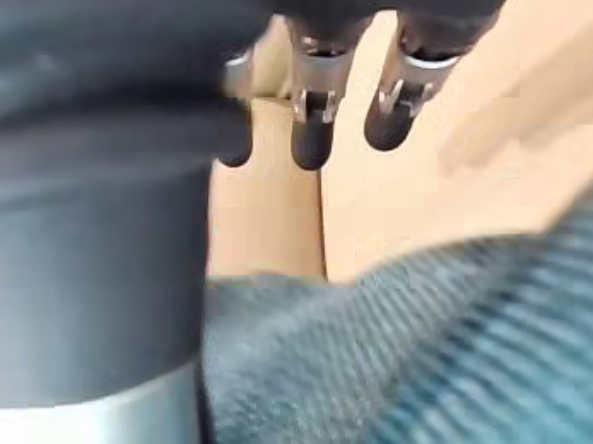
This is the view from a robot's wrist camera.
Based on this photo, what's the distance between the point at [446, 46] and the point at [368, 12]? Measure in cm. Format: JSON -> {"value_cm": 4.3}
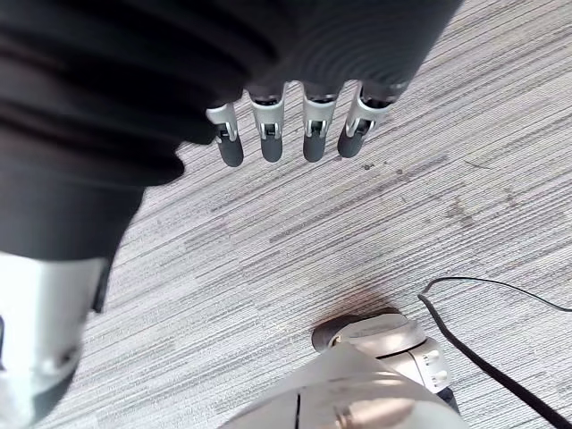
Based on this photo, what's the distance between the point at [254, 257] and the point at [191, 365]? Measure in cm. Format: JSON -> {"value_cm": 29.8}
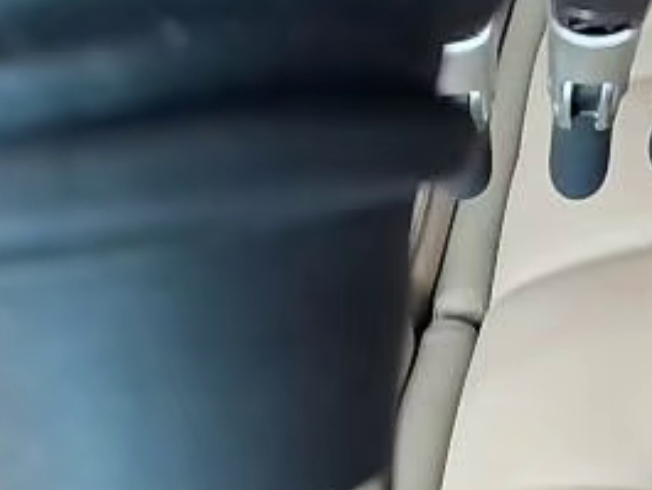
Based on this photo, what's the distance between the point at [584, 387] and the point at [424, 89]? Measure in cm. Format: JSON -> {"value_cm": 51.8}
